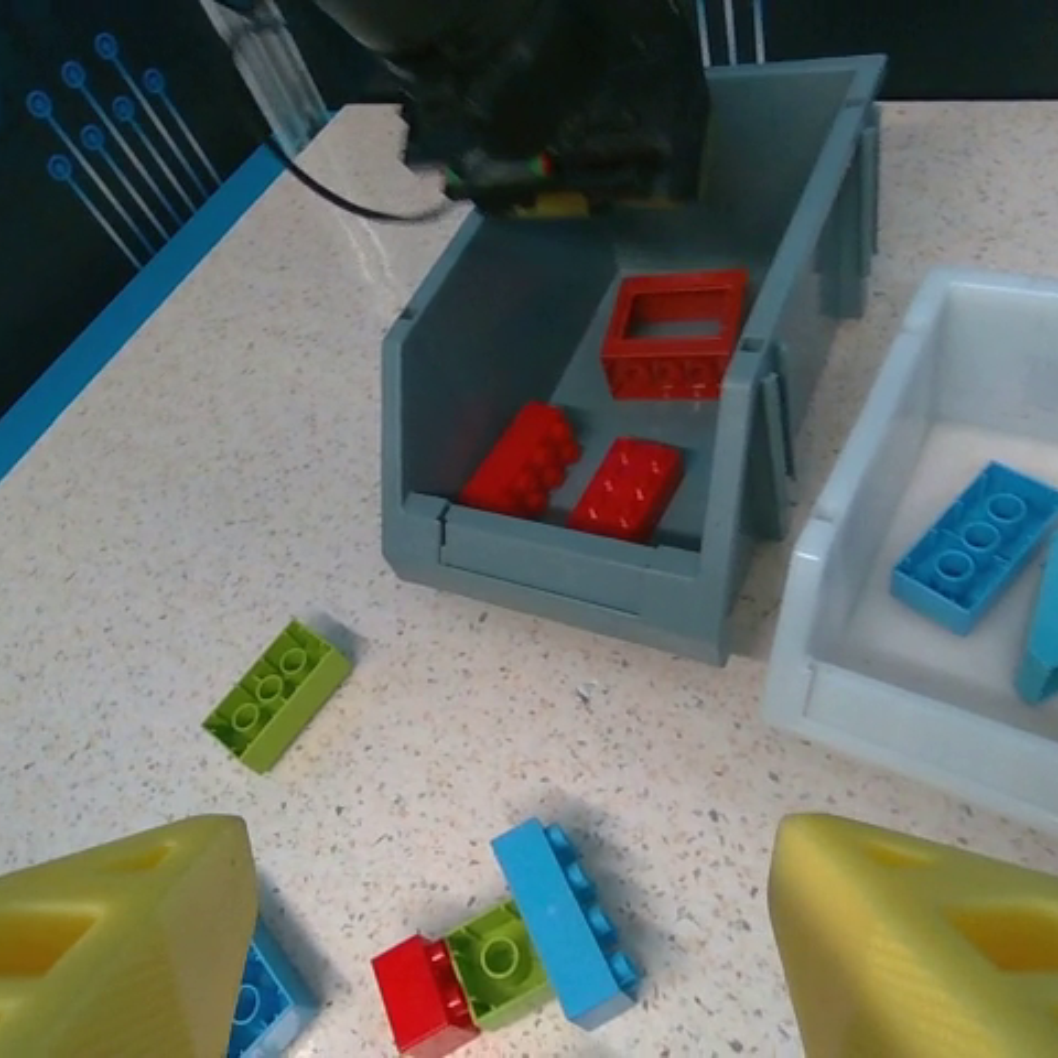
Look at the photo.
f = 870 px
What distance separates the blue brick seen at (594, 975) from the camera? Around 27 cm.
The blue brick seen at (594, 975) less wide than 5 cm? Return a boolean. true
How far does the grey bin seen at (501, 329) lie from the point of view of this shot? 41 cm, roughly.
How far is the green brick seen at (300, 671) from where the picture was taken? 39 cm from the camera.
